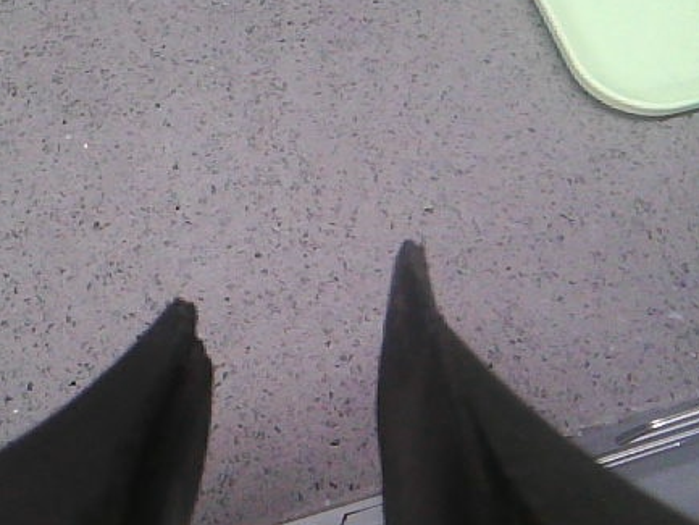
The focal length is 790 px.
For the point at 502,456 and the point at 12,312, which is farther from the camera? point at 12,312
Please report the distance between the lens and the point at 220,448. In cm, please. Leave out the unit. 28.7
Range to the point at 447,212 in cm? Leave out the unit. 32.6
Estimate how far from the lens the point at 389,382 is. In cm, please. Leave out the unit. 12.6
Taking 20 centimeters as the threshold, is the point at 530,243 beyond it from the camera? yes
